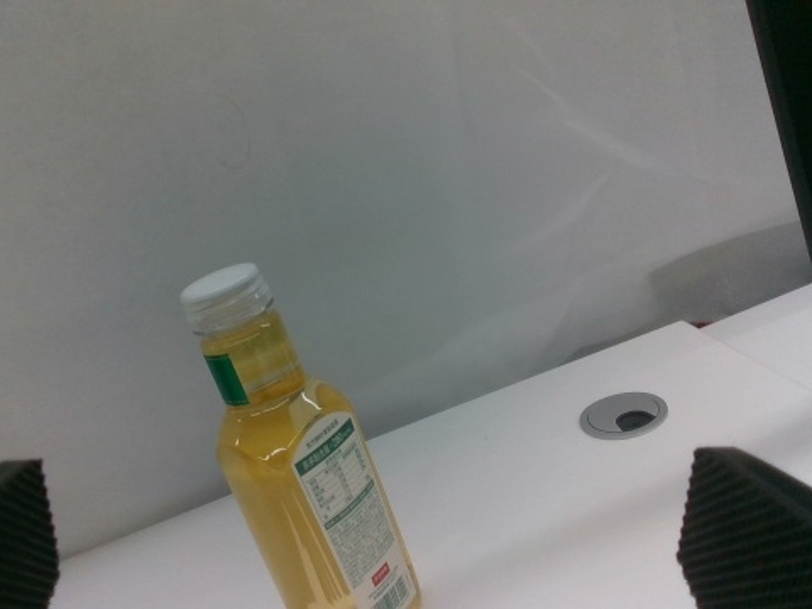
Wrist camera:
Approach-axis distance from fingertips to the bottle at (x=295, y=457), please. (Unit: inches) 7.8 in
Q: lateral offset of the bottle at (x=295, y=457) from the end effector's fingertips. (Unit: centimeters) left: 2.8 cm
